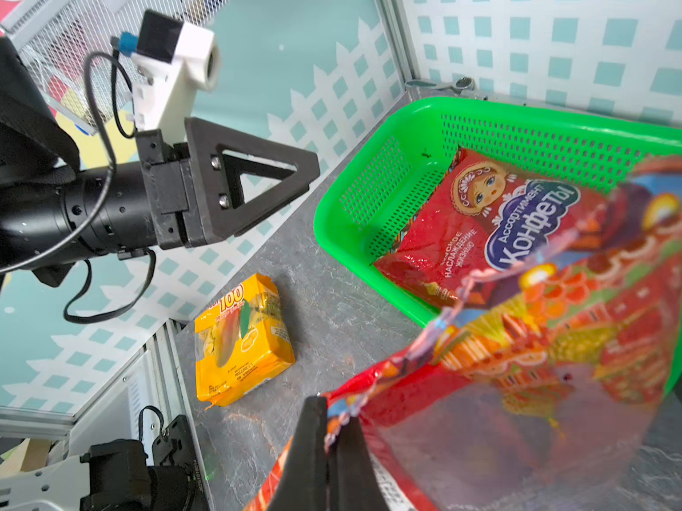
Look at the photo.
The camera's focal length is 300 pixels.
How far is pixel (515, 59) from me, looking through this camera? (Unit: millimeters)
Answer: Around 483 millimeters.
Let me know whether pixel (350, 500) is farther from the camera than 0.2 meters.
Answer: no
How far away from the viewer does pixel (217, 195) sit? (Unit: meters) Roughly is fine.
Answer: I'd say 0.18 meters.
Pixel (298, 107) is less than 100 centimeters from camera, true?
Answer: yes
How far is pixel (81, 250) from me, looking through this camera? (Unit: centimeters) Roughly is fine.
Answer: Depth: 19 centimeters.
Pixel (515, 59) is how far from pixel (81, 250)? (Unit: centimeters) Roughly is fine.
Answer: Around 61 centimeters, point to point.
